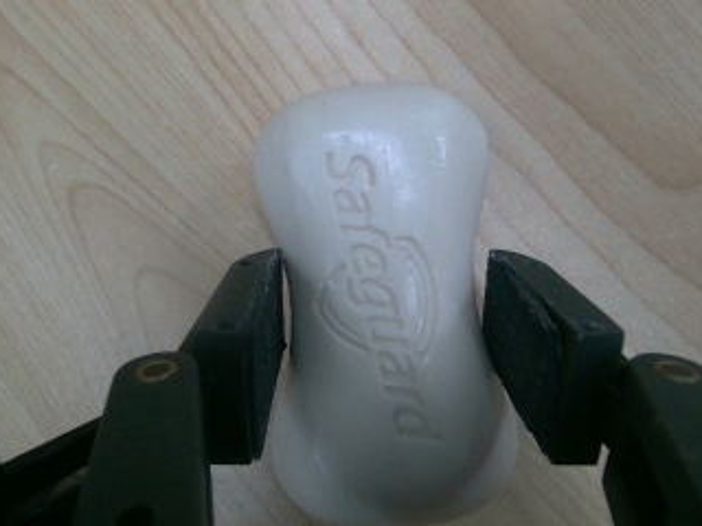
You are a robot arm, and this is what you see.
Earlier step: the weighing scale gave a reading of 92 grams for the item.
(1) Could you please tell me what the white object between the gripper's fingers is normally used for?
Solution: Washing hands and body
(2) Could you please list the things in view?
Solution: Soap bar, black gripper fingers, wood-grain surface
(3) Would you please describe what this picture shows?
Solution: A white bar of Safeguard soap sits between two black gripper fingers above a light wood-grain surface.
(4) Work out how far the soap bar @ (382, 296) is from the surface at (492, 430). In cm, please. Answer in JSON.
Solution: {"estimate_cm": 3.1}
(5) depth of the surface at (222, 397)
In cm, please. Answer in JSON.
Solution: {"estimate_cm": 7.0}
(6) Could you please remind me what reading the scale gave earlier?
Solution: The scale gave a reading of 92 grams.
